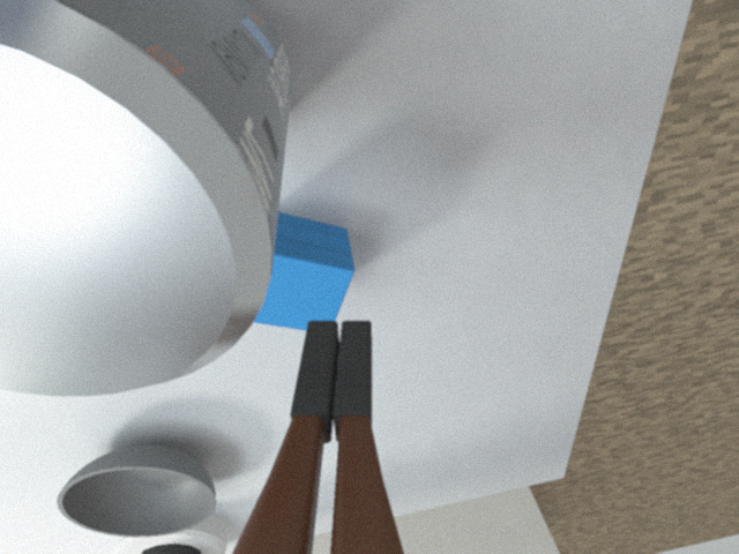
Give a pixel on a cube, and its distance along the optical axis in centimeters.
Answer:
(306, 274), 16.4 centimeters

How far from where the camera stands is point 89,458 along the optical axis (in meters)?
0.28

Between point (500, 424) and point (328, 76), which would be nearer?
point (328, 76)

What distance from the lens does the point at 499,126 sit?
178mm

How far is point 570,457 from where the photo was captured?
7.422 feet

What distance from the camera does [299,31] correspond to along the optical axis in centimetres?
14.6

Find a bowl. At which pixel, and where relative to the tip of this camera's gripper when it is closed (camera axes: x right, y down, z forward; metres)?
[139,493], offset (-0.166, 0.147, 0.177)

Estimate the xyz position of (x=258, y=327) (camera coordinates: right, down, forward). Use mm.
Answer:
(-65, 29, 227)

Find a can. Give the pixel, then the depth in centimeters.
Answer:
(134, 187), 4.0 centimeters

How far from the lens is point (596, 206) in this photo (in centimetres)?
21.1

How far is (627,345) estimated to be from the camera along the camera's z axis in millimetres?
1721

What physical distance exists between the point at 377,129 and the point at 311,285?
74mm

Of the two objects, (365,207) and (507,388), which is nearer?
(365,207)

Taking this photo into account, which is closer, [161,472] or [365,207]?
[365,207]

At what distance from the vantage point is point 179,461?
25.5 cm

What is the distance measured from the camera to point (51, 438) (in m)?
0.26

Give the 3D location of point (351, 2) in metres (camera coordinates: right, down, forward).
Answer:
(-0.007, -0.101, 0.143)

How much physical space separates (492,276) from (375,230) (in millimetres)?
79

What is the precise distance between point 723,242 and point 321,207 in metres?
1.83

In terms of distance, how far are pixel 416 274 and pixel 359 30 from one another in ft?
0.40
